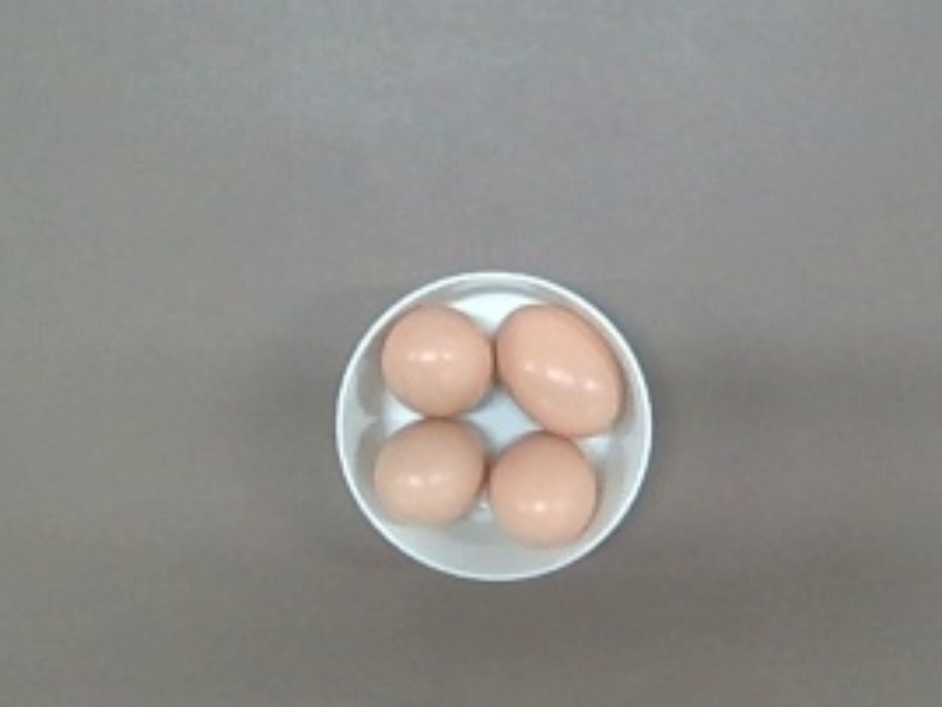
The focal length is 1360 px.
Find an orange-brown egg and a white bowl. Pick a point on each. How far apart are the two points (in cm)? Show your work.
Orange-brown egg: at (435, 362), depth ≈ 50.1 cm
White bowl: at (467, 547), depth ≈ 52.9 cm
Offset in the image plane ≈ 7.3 cm
Depth offset = 52.9 − 50.1 = 2.8 cm
Total distance = √(offset in the image plane² + depth offset²) = √(7.3² + 2.8²) = 7.8 cm
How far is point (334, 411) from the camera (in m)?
0.561
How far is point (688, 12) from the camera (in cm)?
53.2
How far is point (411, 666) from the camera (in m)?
0.578
